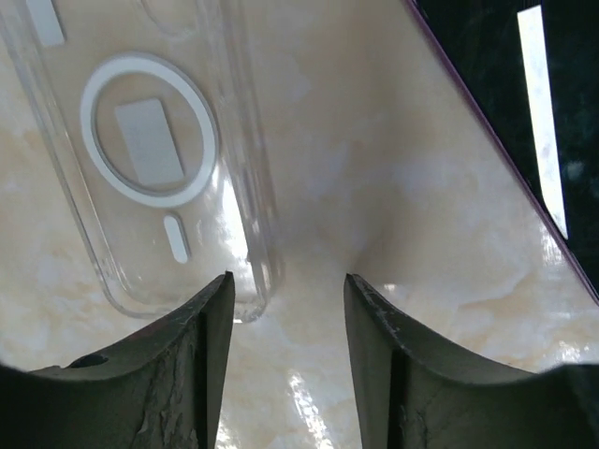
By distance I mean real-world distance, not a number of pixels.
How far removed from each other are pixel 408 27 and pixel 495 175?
52mm

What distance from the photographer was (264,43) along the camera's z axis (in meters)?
0.13

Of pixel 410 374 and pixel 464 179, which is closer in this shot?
pixel 410 374

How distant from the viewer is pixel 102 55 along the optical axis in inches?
5.54

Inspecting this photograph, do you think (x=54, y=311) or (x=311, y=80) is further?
(x=54, y=311)

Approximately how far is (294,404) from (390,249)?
0.309 ft

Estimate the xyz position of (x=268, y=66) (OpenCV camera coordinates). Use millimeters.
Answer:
(-10, -50, 129)

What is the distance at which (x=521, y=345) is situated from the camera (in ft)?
0.49

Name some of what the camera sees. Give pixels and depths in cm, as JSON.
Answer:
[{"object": "phone case", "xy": [149, 139], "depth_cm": 15.0}]

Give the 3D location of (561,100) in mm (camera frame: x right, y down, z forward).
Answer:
(71, -34, 109)

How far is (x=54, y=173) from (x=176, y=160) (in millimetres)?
58

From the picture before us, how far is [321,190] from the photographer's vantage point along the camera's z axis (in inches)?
5.59

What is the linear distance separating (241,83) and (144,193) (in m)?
0.06

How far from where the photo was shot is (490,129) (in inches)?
4.66

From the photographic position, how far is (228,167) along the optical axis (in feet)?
0.48

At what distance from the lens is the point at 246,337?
0.585 ft

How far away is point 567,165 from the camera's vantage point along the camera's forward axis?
116mm
